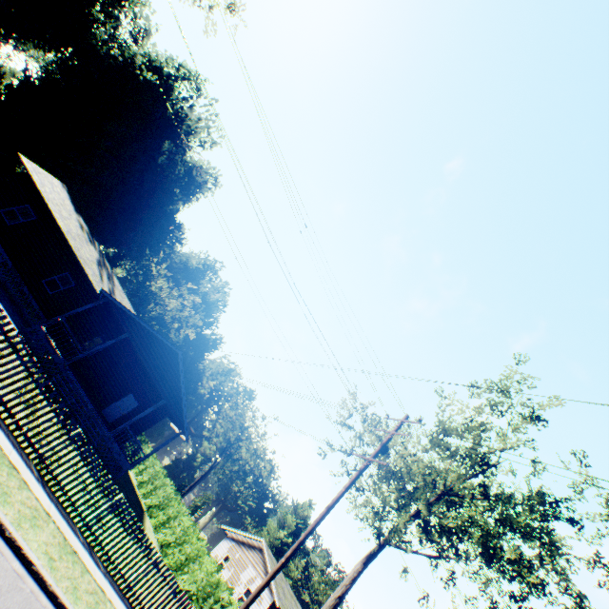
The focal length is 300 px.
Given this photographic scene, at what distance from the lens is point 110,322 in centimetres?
2303

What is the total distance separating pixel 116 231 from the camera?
5466 centimetres

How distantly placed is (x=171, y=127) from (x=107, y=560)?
2149 inches

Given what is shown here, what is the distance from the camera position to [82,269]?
22.2m

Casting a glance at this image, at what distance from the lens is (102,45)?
50.3 m

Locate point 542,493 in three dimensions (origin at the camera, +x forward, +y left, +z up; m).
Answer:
(16.50, -12.92, -10.24)

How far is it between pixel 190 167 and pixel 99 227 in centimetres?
2196

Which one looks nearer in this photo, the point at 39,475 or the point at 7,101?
the point at 39,475

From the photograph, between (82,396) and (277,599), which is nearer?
(82,396)

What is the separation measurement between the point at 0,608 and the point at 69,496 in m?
5.03

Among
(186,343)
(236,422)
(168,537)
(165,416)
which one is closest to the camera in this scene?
(168,537)

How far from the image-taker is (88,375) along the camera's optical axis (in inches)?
866

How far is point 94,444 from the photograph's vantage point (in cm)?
1688

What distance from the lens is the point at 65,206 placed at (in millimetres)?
23391

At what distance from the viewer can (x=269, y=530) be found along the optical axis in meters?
66.9

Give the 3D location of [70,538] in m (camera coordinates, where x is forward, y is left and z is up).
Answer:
(7.92, 6.08, -6.08)

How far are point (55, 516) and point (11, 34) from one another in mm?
70415

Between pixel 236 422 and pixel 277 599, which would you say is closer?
pixel 277 599

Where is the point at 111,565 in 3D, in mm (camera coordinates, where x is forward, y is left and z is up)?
(10016, 6338, -8592)

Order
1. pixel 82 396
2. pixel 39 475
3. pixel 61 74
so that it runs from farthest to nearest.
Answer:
1. pixel 61 74
2. pixel 82 396
3. pixel 39 475

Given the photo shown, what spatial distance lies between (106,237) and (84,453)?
193ft

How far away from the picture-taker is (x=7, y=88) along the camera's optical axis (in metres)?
37.7

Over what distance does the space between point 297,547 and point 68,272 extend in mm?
22720
